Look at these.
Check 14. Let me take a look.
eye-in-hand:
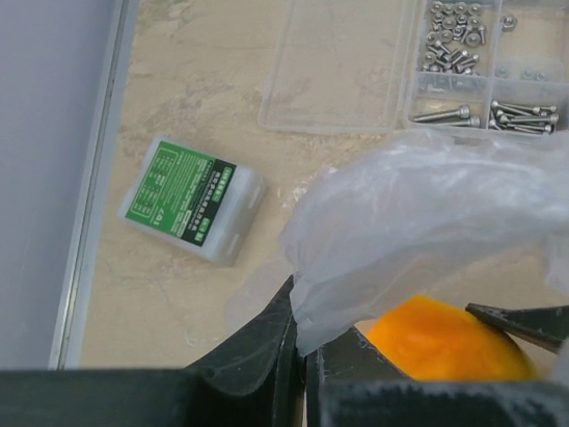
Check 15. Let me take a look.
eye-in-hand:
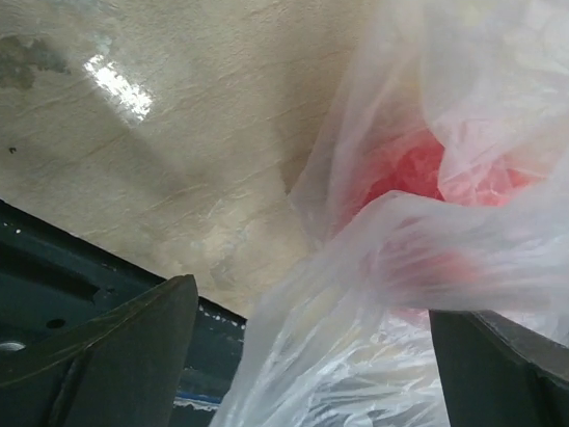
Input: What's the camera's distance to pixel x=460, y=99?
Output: ~16 cm.
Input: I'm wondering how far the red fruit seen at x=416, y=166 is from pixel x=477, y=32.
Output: ~5 cm.
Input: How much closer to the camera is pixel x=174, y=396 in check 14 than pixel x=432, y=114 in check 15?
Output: 13 cm.
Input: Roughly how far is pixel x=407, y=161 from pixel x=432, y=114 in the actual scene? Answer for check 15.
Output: ~2 cm.
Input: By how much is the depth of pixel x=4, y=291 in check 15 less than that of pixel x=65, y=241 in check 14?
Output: 33 cm.
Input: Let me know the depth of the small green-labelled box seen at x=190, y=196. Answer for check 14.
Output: ~39 cm.
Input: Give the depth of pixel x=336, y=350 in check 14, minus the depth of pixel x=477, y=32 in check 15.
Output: -7 cm.
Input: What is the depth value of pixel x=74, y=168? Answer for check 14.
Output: ~51 cm.
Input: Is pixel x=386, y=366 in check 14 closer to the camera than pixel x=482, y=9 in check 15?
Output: Yes.
